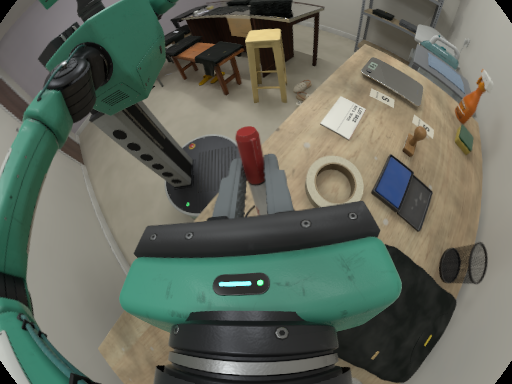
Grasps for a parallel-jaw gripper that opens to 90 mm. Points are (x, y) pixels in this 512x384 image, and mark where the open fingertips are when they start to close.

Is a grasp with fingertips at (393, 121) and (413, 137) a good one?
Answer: No

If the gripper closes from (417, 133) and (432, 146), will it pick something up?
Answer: No

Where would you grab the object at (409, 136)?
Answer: [[408, 129], [424, 142]]

